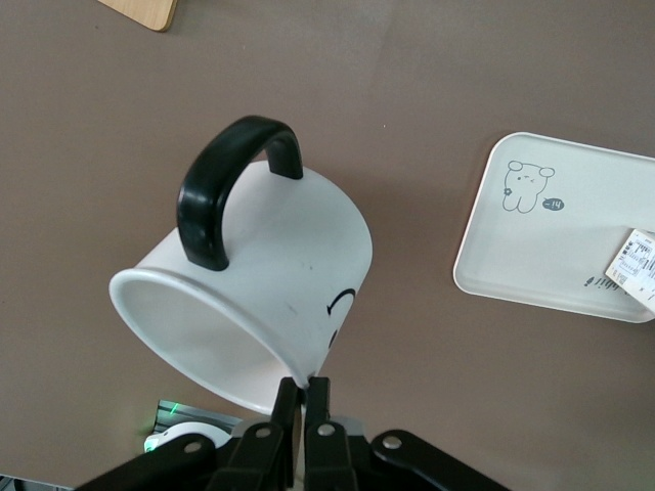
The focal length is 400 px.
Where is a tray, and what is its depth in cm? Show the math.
Position in the image: (558, 207)
Endpoints: (551, 307), (581, 144)
Apparent size = sqrt((581 - 551)^2 + (307 - 144)^2) = 166 px
True size ≈ 22.5 cm
Depth = focal length * true size / apparent size = 400 * 22.5 / 166 = 54.2 cm
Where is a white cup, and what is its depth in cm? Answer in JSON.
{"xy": [256, 321], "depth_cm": 13.0}
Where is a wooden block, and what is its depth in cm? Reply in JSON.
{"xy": [154, 20], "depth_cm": 43.6}
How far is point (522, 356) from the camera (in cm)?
59.7
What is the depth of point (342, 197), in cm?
18.2
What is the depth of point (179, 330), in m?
0.178
